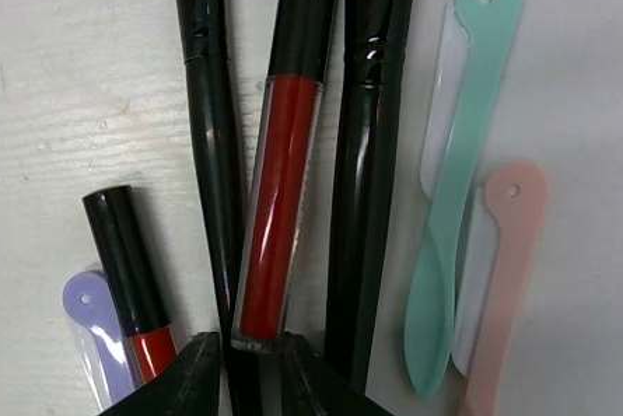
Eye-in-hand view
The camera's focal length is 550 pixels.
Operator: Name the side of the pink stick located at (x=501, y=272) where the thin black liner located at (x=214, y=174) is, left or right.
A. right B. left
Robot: B
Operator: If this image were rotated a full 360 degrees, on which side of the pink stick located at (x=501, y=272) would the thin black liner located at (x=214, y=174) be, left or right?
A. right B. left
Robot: B
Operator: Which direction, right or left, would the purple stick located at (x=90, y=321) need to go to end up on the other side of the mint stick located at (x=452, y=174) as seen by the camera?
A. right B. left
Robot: A
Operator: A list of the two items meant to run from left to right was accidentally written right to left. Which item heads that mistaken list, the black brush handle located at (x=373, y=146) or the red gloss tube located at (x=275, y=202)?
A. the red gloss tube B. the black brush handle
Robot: B
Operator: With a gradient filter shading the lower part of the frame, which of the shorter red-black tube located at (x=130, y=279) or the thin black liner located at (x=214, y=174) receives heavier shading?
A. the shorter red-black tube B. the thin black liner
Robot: A
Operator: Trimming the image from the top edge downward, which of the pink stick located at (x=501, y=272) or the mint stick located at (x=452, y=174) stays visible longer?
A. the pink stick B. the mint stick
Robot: A
